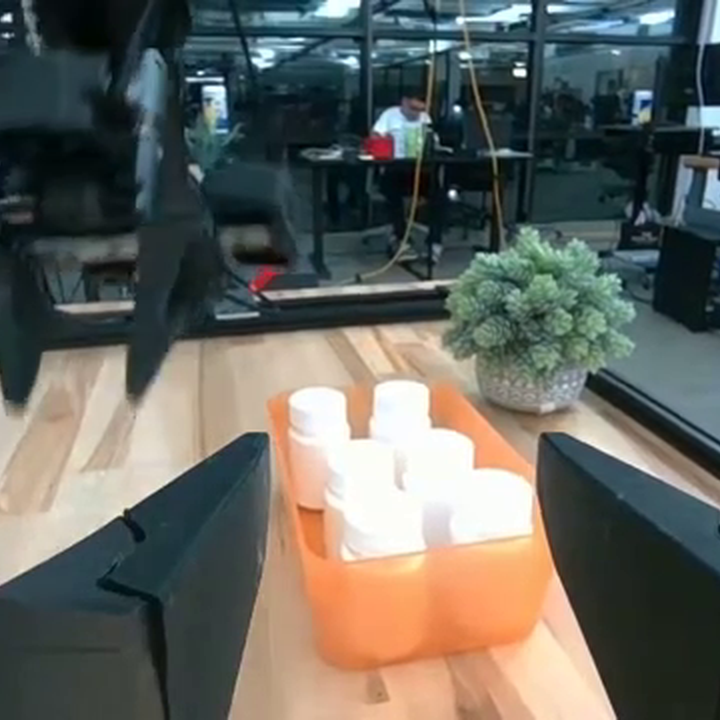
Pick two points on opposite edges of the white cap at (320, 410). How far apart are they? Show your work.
Physical size ≈ 3.5 cm
Edges: (291, 413), (347, 408)
Apparent size = √((347 − 291)² + (413 − 408)²) = 56 px
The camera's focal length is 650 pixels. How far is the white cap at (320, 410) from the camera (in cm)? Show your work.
Distance = focal length × physical size / apparent size = 650 × 3.5 / 56 = 40.6 cm
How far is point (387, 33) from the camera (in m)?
3.937
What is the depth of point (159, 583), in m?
0.060
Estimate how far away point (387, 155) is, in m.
3.907
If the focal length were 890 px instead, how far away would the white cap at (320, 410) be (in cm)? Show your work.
Distance = focal length × physical size / apparent size = 890 × 3.5 / 56 = 55.6 cm
